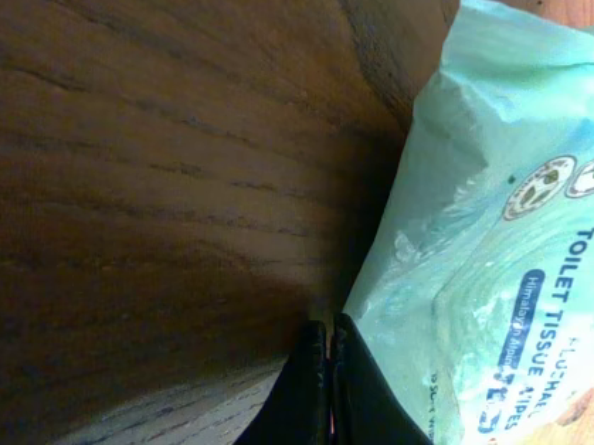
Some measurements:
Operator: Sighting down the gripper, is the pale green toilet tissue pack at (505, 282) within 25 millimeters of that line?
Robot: No
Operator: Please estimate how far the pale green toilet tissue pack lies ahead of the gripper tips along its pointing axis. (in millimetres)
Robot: 8 millimeters
